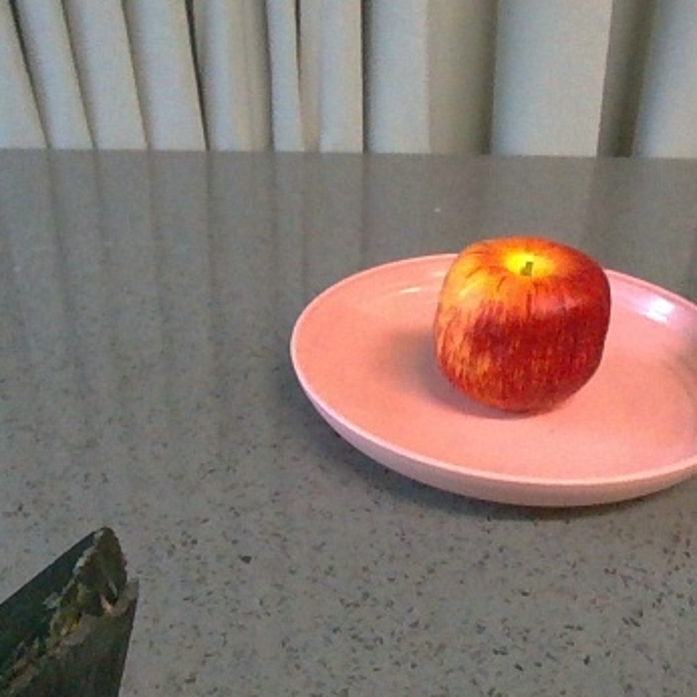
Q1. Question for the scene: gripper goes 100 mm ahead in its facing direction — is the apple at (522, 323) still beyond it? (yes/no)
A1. Yes.

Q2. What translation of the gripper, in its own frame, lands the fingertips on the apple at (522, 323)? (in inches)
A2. Right 1.8 in, then down 2.6 in, then forward 7.5 in.

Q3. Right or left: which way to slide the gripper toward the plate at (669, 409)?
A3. Right.

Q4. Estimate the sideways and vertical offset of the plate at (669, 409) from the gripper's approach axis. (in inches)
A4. Right 4.5 in, then down 4.5 in.

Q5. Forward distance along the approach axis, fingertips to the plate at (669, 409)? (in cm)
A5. 20.6 cm.

